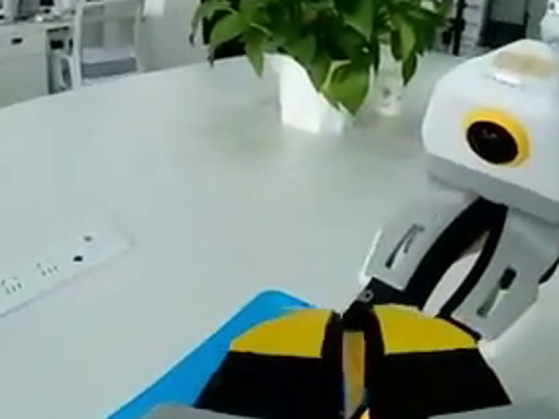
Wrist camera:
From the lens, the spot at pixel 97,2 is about 194.7 centimetres away.
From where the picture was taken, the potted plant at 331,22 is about 52.9 centimetres away.
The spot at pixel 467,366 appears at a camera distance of 7.7 centimetres.
